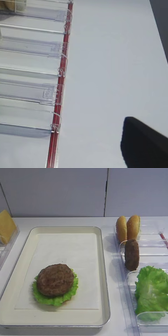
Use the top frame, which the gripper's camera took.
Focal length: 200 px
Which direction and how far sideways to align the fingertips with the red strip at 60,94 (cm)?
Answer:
right 1.1 centimetres
